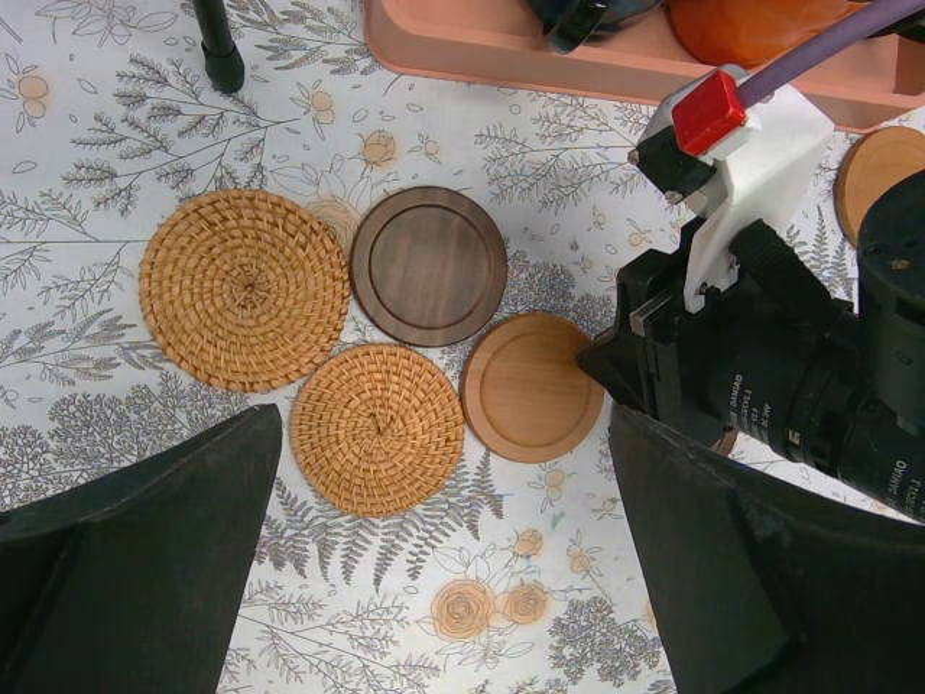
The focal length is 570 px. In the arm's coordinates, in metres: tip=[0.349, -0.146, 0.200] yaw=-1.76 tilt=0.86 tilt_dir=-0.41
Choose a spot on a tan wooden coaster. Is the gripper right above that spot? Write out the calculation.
Tan wooden coaster: at (531, 405)
Going straight down, the gripper lands at: (373, 372)
Gap right in the image ≈ 0.094 m
Gap up in the image ≈ -0.022 m
Image right, in the arm's axes = (cos(yaw), sin(yaw)) = (cos(-1.76), sin(-1.76)) = (-0.188, -0.982)
Image up, in the arm's axes = (-sin(yaw), cos(yaw)) = (0.982, -0.188)
Move = gap right × image right + gap up × image up = 0.094 × (-0.188, -0.982) + (-0.022) × (0.982, -0.188) = (-0.039, -0.088) m
Goal = tip + move = (0.349, -0.146) + (-0.039, -0.088) = (0.310, -0.234) m
Length of the move = √((-0.039)² + (-0.088)²) = 0.096 m
Lined up (within 0.02 m)? 0.096 ≥ 0.02, so no
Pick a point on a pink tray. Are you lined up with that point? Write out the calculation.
Pink tray: at (486, 42)
Going straight down, the gripper lands at: (373, 372)
Gap right in the image ≈ 0.052 m
Gap up in the image ≈ 0.168 m
Image right, in the arm's axes = (cos(yaw), sin(yaw)) = (cos(-1.76), sin(-1.76)) = (-0.188, -0.982)
Image up, in the arm's axes = (-sin(yaw), cos(yaw)) = (0.982, -0.188)
Move = gap right × image right + gap up × image up = 0.052 × (-0.188, -0.982) + 0.168 × (0.982, -0.188) = (0.155, -0.083) m
Goal = tip + move = (0.349, -0.146) + (0.155, -0.083) = (0.504, -0.229) m
Length of the move = √(0.155² + (-0.083)²) = 0.176 m
Lined up (within 0.02 m)? 0.176 ≥ 0.02, so no
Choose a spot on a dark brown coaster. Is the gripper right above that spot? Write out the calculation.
Dark brown coaster: at (428, 266)
Going straight down, the gripper lands at: (373, 372)
Gap right in the image ≈ 0.030 m
Gap up in the image ≈ 0.059 m
Image right, in the arm's axes = (cos(yaw), sin(yaw)) = (cos(-1.76), sin(-1.76)) = (-0.188, -0.982)
Image up, in the arm's axes = (-sin(yaw), cos(yaw)) = (0.982, -0.188)
Move = gap right × image right + gap up × image up = 0.030 × (-0.188, -0.982) + 0.059 × (0.982, -0.188) = (0.052, -0.041) m
Goal = tip + move = (0.349, -0.146) + (0.052, -0.041) = (0.401, -0.187) m
Length of the move = √(0.052² + (-0.041)²) = 0.066 m
Lined up (within 0.02 m)? 0.066 ≥ 0.02, so no
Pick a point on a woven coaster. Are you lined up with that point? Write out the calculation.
Woven coaster: at (246, 285)
Going straight down, the gripper lands at: (373, 372)
Gap right in the image ≈ -0.067 m
Gap up in the image ≈ 0.046 m
Image right, in the arm's axes = (cos(yaw), sin(yaw)) = (cos(-1.76), sin(-1.76)) = (-0.188, -0.982)
Image up, in the arm's axes = (-sin(yaw), cos(yaw)) = (0.982, -0.188)
Move = gap right × image right + gap up × image up = -0.067 × (-0.188, -0.982) + 0.046 × (0.982, -0.188) = (0.058, 0.057) m
Goal = tip + move = (0.349, -0.146) + (0.058, 0.057) = (0.407, -0.089) m
Length of the move = √(0.058² + 0.057²) = 0.081 m
Lined up (within 0.02 m)? 0.081 ≥ 0.02, so no
